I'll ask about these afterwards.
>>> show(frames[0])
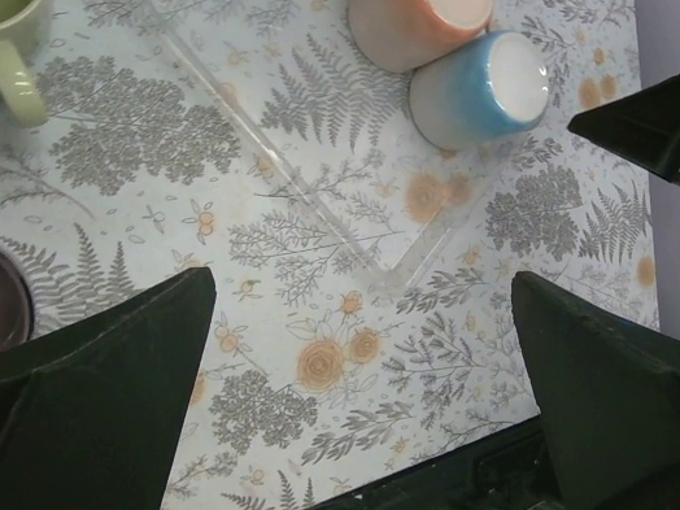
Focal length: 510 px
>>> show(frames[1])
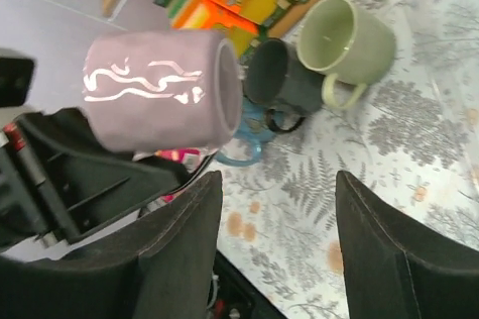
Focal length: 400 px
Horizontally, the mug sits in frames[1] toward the left.
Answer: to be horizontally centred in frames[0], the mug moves left.
